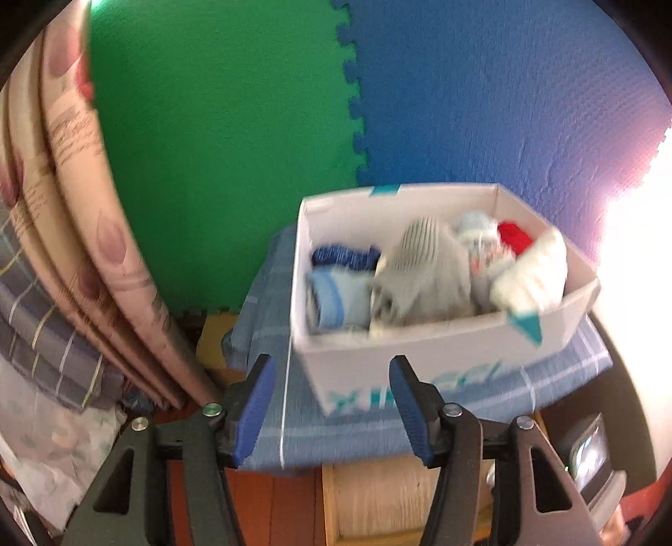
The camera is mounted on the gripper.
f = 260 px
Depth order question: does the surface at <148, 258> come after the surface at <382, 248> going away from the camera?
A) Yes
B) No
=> A) Yes
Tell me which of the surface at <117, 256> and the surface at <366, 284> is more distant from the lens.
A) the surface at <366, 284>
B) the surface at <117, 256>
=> B) the surface at <117, 256>
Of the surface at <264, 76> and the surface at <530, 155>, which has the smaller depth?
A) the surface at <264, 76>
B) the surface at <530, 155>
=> A) the surface at <264, 76>
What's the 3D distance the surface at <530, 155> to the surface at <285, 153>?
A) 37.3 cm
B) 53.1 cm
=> B) 53.1 cm
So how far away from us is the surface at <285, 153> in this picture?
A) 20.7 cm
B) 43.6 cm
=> B) 43.6 cm
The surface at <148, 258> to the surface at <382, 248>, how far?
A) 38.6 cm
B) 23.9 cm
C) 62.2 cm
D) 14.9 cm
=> C) 62.2 cm
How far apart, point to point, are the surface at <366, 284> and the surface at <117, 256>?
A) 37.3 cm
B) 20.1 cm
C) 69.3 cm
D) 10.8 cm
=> A) 37.3 cm
